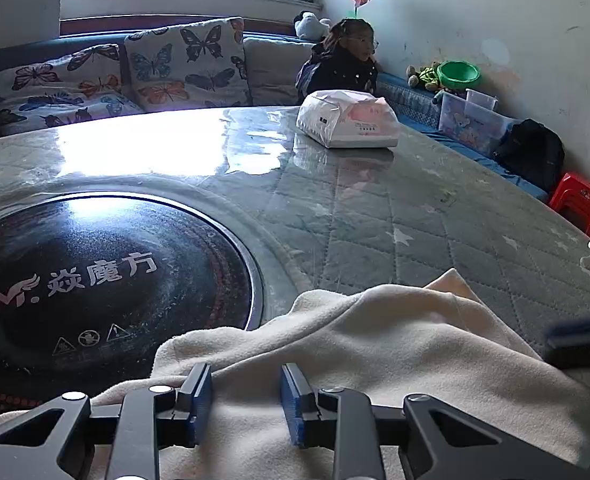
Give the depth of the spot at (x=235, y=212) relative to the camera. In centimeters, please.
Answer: approx. 32.0 cm
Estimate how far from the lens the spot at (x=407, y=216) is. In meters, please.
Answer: approx. 0.370 m
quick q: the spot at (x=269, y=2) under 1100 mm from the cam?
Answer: no
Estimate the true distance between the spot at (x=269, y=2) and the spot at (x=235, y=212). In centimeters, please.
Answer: approx. 291.3 cm
